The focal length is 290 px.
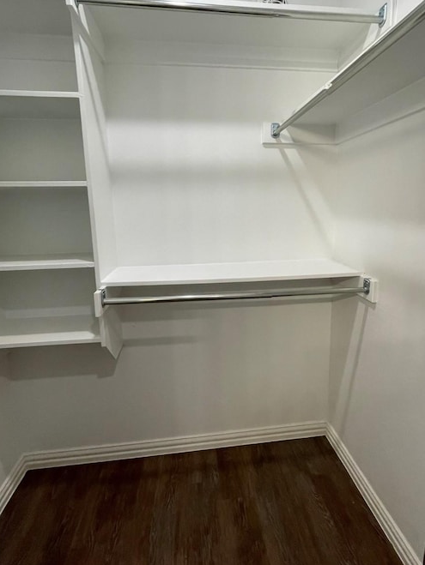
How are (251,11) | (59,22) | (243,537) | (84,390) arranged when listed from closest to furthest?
(251,11)
(59,22)
(243,537)
(84,390)

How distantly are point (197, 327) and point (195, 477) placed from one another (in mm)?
828

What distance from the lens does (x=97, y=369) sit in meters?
1.78

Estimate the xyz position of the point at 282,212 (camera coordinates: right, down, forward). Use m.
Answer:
(0.41, -0.42, 1.63)

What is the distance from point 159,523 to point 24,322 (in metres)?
1.19

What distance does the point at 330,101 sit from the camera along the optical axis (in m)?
1.16

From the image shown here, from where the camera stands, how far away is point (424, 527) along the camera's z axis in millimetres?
1201

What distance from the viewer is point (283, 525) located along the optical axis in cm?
150

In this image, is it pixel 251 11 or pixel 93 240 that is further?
pixel 93 240

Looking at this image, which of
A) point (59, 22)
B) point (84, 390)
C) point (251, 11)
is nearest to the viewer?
point (251, 11)

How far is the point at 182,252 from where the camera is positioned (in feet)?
5.35

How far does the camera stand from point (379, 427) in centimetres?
144

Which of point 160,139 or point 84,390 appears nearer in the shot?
point 160,139

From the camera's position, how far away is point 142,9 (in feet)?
3.35

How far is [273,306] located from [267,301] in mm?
52

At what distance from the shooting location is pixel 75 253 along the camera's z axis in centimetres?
152

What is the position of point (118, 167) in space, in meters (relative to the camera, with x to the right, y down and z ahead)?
(-0.49, -0.61, 1.50)

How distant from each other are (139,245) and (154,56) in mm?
970

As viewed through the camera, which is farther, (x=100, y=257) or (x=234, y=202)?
(x=234, y=202)

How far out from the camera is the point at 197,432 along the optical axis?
76.5 inches

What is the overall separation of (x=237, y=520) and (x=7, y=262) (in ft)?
5.28

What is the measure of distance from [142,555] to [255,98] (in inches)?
88.6

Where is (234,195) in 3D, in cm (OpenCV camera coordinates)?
(13, -49, 159)
